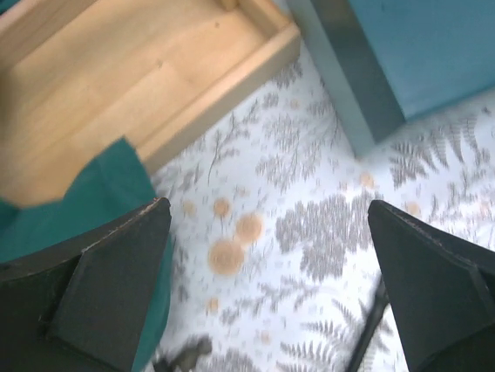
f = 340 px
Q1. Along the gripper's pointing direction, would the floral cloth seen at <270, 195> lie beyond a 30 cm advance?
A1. No.

